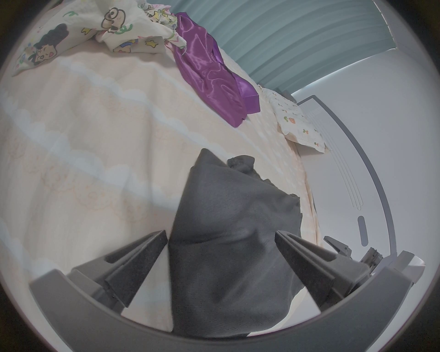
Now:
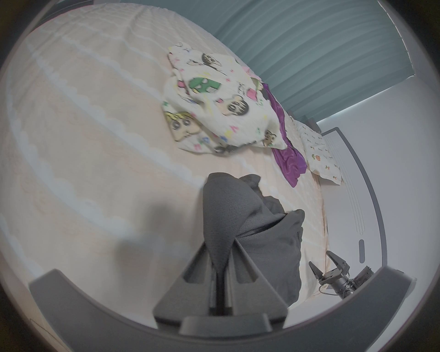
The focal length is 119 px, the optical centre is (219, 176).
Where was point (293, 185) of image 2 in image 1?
[230, 121]
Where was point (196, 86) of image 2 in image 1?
out of view
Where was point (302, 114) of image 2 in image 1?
[274, 86]
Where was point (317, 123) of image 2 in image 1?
[292, 94]
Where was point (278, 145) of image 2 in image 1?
[143, 26]
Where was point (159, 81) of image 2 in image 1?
out of view
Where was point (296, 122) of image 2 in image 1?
[265, 90]
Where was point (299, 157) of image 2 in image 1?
[241, 81]
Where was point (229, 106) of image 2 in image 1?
out of view
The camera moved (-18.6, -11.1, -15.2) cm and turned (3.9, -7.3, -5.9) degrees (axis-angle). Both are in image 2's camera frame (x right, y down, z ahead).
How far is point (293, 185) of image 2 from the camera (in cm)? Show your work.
Same point in image 1: (230, 121)
Lens distortion: too large to triangulate
Depth ≈ 35.4 cm
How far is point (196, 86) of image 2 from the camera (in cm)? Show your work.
Same point in image 1: out of view, so can't triangulate
Depth ≈ 14.7 cm
